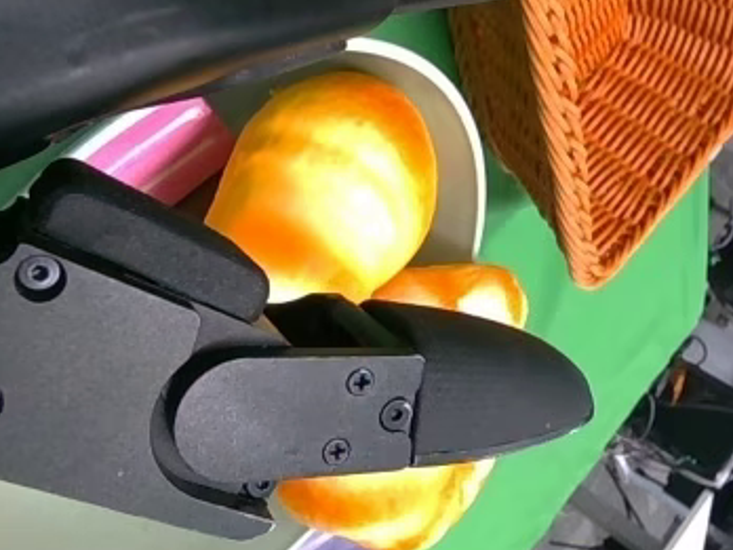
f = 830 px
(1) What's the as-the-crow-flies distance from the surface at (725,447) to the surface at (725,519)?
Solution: 51.3 cm
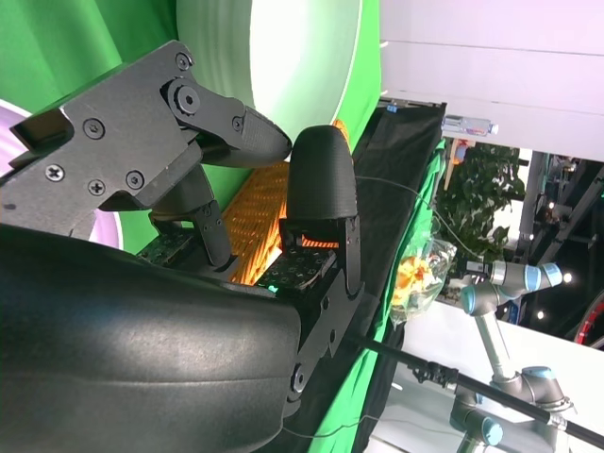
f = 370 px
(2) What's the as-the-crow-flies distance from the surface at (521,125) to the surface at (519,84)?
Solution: 37.1 cm
